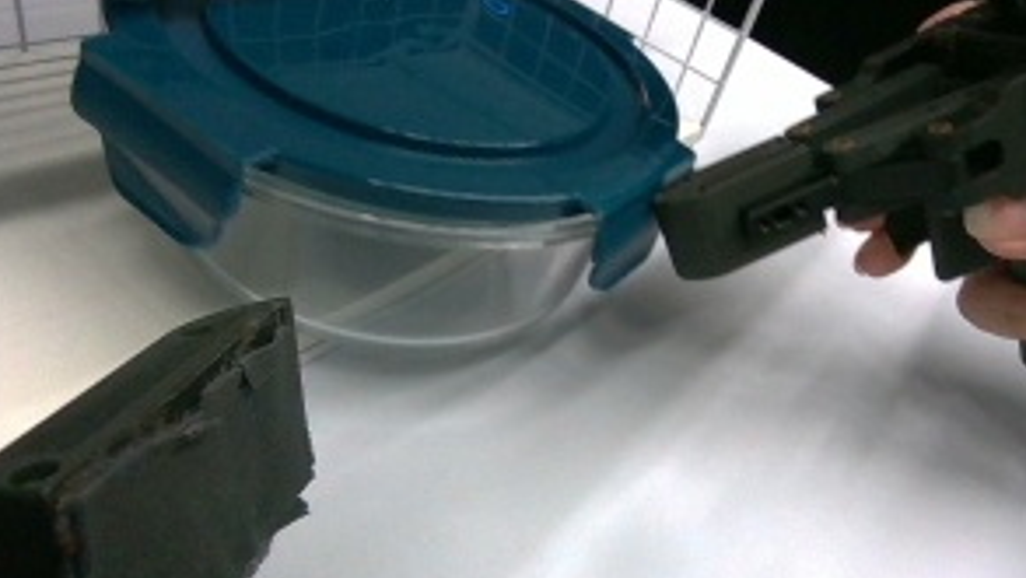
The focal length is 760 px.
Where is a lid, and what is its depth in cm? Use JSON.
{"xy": [330, 54], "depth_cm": 19.7}
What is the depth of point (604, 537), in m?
0.207
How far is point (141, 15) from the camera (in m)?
0.179
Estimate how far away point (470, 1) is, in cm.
23.9
